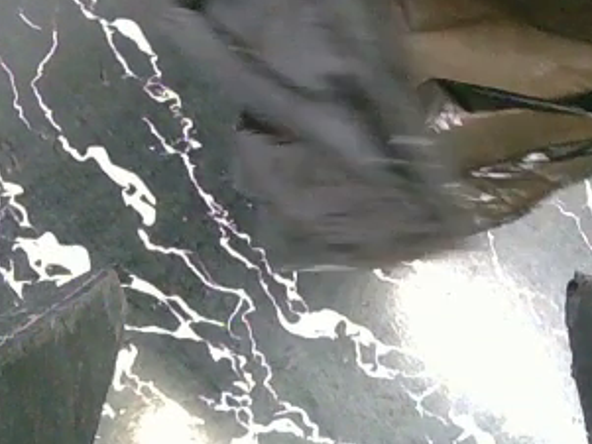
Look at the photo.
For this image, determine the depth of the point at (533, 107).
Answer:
Estimated at 0.144 meters.
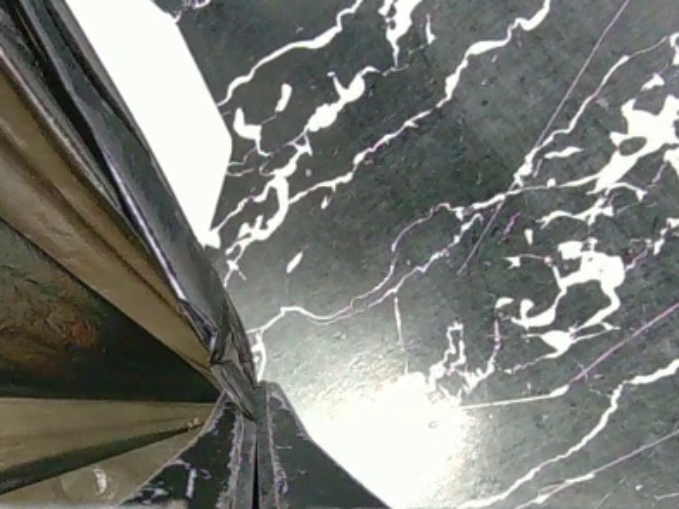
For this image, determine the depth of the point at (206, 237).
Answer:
Estimated at 0.300 meters.
